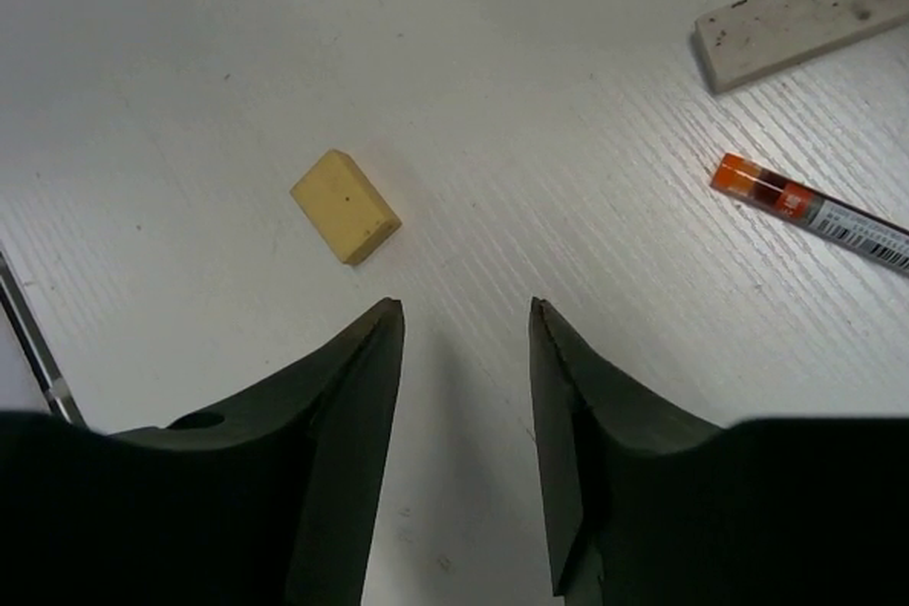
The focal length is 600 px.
**Question:** Can you tell which is nearer the fingertips, the tan eraser at 348,207 or the white eraser at 810,13?
**Answer:** The tan eraser.

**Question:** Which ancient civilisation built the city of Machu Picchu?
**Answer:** Machu Picchu was built by the Inca.

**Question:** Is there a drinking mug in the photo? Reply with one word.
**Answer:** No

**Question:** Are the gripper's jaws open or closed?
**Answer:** The gripper is open, with a gap between its jaws.

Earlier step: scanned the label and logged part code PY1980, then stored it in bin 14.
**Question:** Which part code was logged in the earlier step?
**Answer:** PY1980

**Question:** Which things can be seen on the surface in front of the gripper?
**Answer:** yellow block, orange-ended tube with barcode, greyish block

**Question:** How far does the hand need to go straight ahead to be even with the red-tipped pen at 850,231?
**Answer:** About 2.1 cm.

